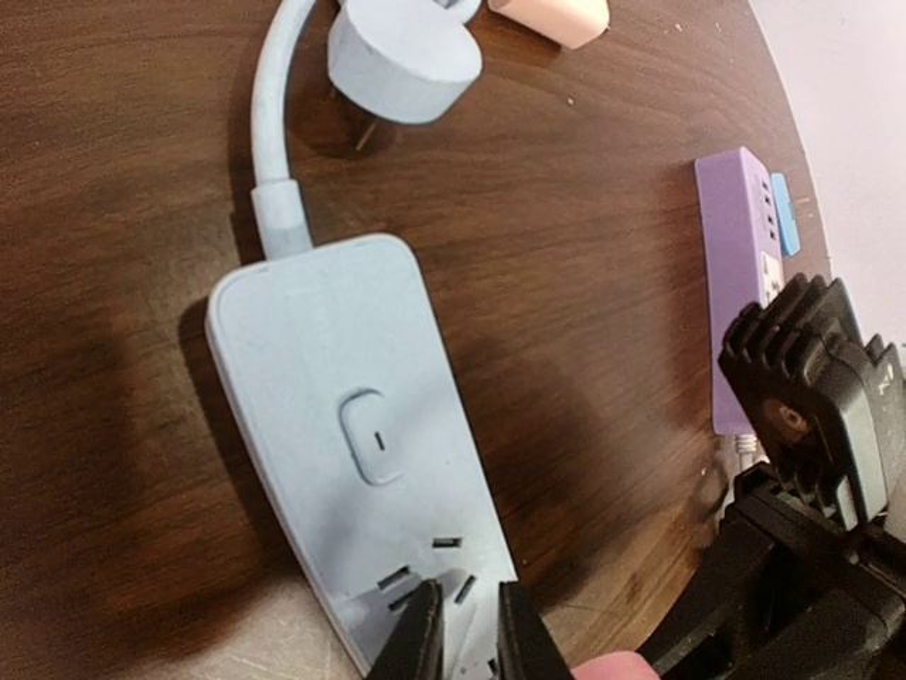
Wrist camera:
Prompt: Please report the left/right offset of the power strip at pixel (354, 425) from the gripper.
Response: 0.022 m to the left

Prompt: Up or down from the gripper's aim in the wrist cam: how far to the power strip at pixel (354, 425)?
Response: 0.039 m up

Prompt: How far into the scene is the power strip at pixel (354, 425), counting from the camera?
Response: approx. 0.087 m

